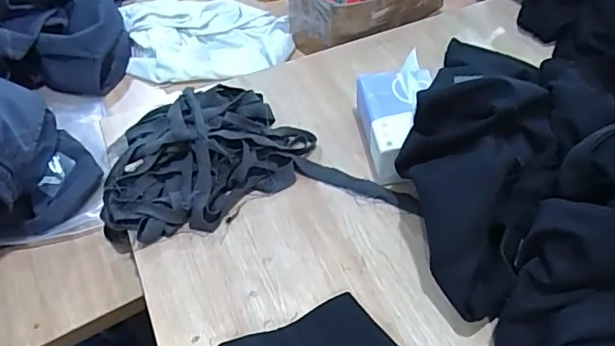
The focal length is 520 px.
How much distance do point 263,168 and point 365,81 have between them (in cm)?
14.8

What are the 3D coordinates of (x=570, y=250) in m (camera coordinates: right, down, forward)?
(0.197, 0.058, 0.392)

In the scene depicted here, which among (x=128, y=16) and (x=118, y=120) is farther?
(x=128, y=16)

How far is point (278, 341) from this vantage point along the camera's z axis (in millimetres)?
414

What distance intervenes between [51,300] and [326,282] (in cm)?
28.1

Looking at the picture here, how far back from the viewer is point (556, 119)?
0.494 metres

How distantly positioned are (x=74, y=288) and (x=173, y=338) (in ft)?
0.492

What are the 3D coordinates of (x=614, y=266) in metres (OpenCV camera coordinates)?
(0.220, 0.067, 0.375)

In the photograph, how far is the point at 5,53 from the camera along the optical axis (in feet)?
2.227

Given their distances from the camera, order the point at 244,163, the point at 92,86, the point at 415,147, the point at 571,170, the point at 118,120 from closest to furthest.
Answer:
the point at 571,170 → the point at 415,147 → the point at 244,163 → the point at 118,120 → the point at 92,86

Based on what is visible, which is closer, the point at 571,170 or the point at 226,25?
the point at 571,170

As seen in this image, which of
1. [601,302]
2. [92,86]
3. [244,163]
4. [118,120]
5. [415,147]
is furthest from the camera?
[92,86]

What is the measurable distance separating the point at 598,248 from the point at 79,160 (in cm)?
55.6

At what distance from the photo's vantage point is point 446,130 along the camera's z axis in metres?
0.470

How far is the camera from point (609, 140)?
40.9 cm

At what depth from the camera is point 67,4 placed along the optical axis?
30.62 inches

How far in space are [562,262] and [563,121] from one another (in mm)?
158

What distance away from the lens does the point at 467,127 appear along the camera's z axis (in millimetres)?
456

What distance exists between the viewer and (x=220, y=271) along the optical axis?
48.2 cm

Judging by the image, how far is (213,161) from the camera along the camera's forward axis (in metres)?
0.535

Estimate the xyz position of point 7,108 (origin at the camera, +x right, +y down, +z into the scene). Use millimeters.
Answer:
(-305, -66, 527)

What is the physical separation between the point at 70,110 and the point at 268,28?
30.5cm

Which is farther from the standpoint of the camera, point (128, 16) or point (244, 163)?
point (128, 16)
